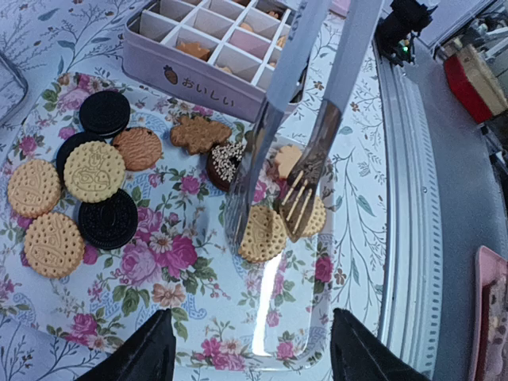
Relative to the golden round biscuit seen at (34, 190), which way, right or left in the camera view, is the gripper's sideways misalignment?
Right.
One statement says the golden round biscuit is right of the image centre; another says it is left. Which should be rejected, the first or the second?
The first.
